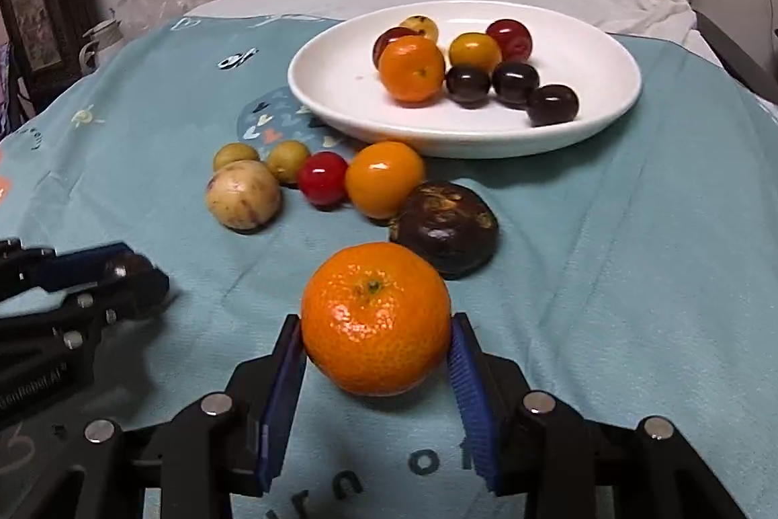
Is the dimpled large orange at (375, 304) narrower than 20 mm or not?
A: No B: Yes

A

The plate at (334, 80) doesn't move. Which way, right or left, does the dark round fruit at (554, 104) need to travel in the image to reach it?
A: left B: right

A

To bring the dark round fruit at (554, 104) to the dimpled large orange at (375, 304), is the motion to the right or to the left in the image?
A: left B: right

A

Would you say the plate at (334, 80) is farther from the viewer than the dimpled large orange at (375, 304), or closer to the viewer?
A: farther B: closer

A

